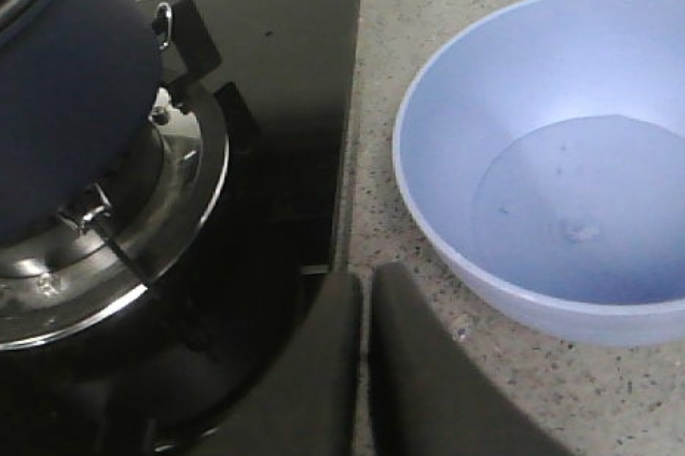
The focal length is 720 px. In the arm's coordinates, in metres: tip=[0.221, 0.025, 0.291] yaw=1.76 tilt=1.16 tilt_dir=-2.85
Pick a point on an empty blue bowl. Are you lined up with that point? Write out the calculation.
Empty blue bowl: pixel (619, 164)
Where the gripper would land if lowered straight down: below the picture
Gap right in the picture ~ 0.075 m
Gap up in the picture ~ 0.154 m
Picture right, in the arm's axes = (cos(yaw), sin(yaw)) = (cos(1.76), sin(1.76)) = (-0.188, 0.982)
Picture up, in the arm's axes = (-sin(yaw), cos(yaw)) = (-0.982, -0.188)
Move = gap right * picture right + gap up * picture up = 0.075 * (-0.188, 0.982) + 0.154 * (-0.982, -0.188) = (-0.165, 0.045) m
New position = tip + move = (0.221, 0.025) + (-0.165, 0.045) = (0.056, 0.070) m
Distance to move = sqrt((-0.165)**2 + 0.045**2) = 0.171 m
Lined up (within 0.02 m)? 0.171 >= 0.02, so no
